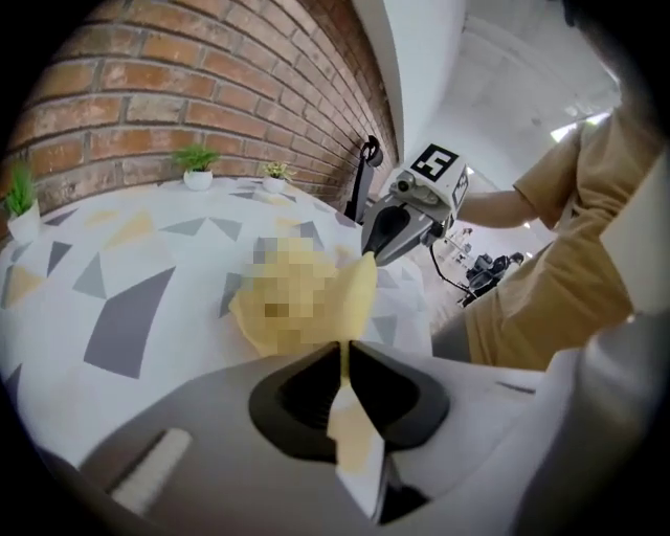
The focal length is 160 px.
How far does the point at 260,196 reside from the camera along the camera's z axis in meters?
0.355

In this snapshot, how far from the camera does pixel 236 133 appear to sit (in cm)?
28.6

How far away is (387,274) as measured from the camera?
0.333 metres

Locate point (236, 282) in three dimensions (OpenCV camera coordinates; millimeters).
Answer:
(-112, 18, 156)

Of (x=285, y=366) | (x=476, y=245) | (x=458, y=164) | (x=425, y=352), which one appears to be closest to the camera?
(x=285, y=366)

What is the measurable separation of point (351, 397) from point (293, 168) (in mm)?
707

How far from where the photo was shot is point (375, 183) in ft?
6.199

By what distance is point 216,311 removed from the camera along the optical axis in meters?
0.122

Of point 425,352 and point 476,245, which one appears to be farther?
point 476,245

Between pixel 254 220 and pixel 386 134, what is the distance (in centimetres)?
150.2

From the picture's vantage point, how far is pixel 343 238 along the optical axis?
1.237 feet

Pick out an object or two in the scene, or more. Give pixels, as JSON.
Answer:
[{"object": "brick wall", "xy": [179, 85]}]

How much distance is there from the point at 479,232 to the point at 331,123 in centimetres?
461.3

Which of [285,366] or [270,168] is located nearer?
[285,366]

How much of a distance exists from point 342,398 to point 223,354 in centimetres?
10.7

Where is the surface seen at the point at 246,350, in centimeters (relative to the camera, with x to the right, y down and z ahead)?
(-7.6, 7.1, 11.2)

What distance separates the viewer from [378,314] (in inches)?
8.73

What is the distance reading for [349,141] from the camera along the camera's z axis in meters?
0.762
